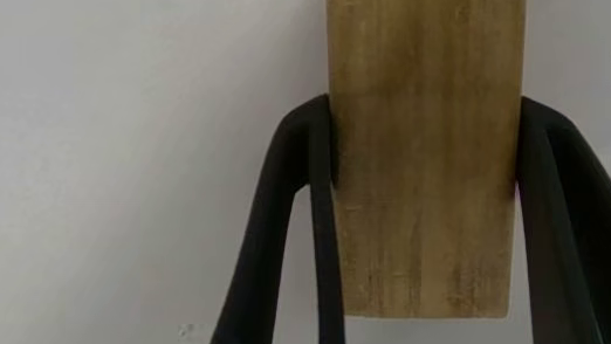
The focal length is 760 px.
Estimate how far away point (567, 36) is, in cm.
13.9
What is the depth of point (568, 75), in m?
0.141
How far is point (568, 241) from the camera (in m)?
0.088
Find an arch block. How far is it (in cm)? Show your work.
Location: (424, 124)
Opposite edges: (332, 124), (518, 129)
Apparent size = sqrt((518 - 332)^2 + (129 - 124)^2) = 186 px
Real size: about 2.8 cm
Depth = focal length * real size / apparent size = 760 * 2.8 / 186 = 11.4 cm
